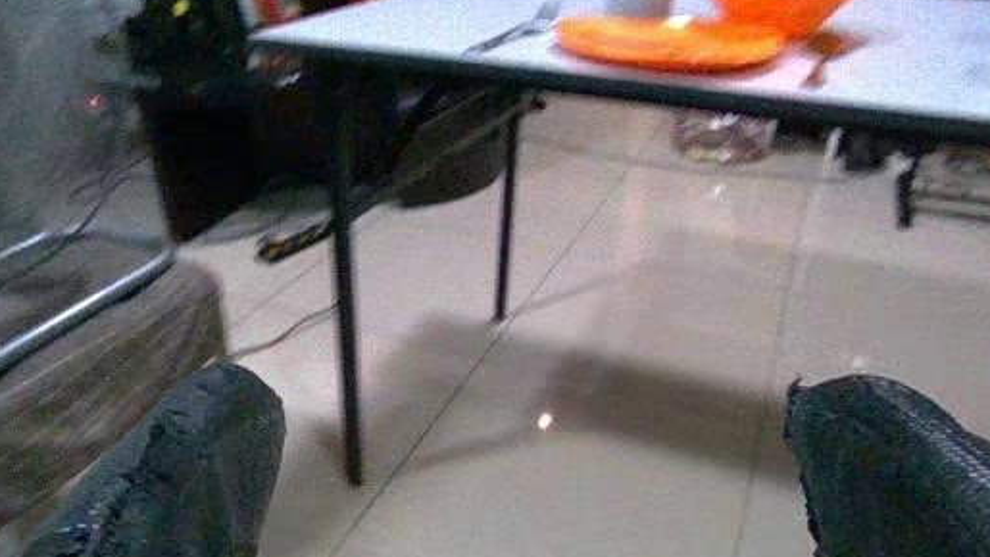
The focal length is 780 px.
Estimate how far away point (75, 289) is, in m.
0.90
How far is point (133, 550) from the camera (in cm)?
6.5
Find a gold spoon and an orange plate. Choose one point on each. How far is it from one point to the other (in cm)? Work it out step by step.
Gold spoon: pixel (827, 43), depth ≈ 80.1 cm
Orange plate: pixel (641, 43), depth ≈ 73.8 cm
Offset across the image ≈ 20.6 cm
Depth offset = 80.1 - 73.8 = 6.3 cm
Straight-line distance = √(offset across the image² + depth offset²) = √(20.6² + 6.3²) = 21.5 cm
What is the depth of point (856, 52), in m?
0.77
